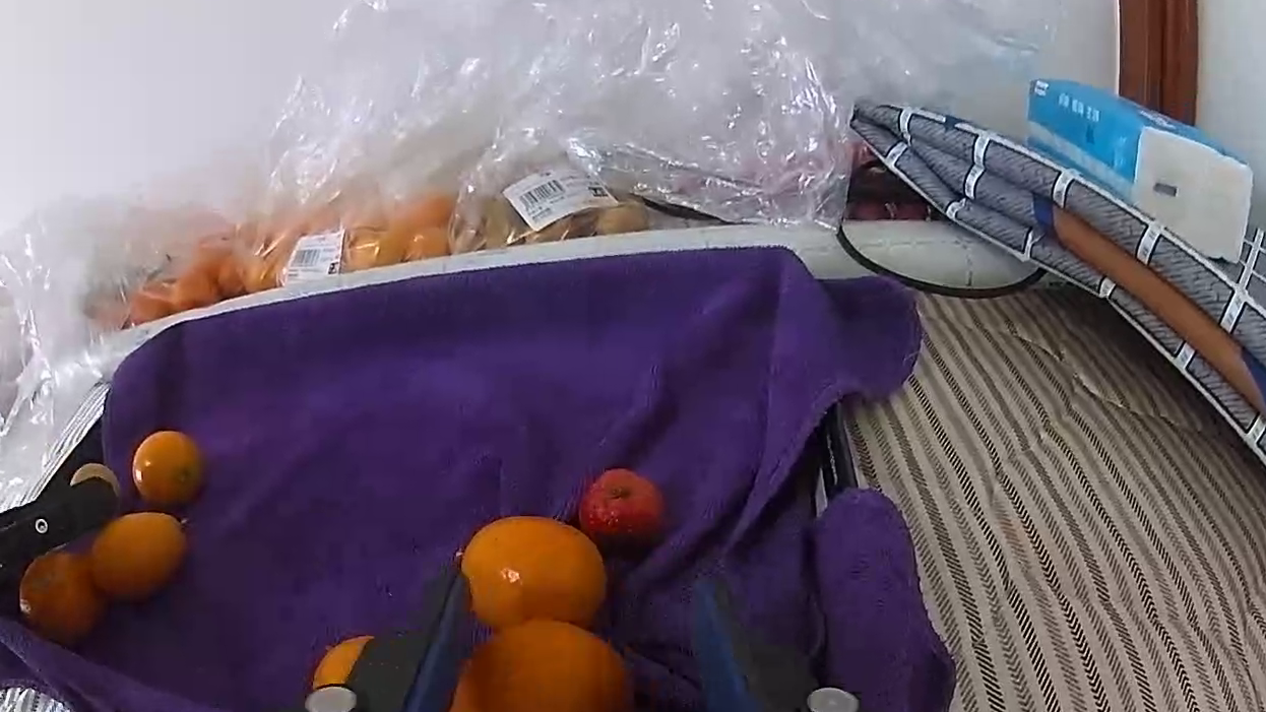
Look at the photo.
Operator: Assuming the large orange at x=542, y=699 stays put, should the small red fruit at x=621, y=511 be carried down or up in the picture to reach it? Return JSON.
Robot: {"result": "down"}
Operator: Is the small red fruit at x=621, y=511 too wide relative to a 1 centimeter gripper opening? Return JSON.
Robot: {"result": true}
Operator: If the gripper picked up the towel at x=468, y=384, would it bring it closer to the camera or farther from the camera to place it at the large orange at x=542, y=699? Return JSON.
Robot: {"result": "closer"}
Operator: What camera-frame translation would place the small red fruit at x=621, y=511 exactly where the towel at x=468, y=384 is (left/right, up/down, forward/back)? Give it in centimeters. Use signs: + is left and up and forward. Return JSON.
Robot: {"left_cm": 5.6, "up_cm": 3.9, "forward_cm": 8.1}
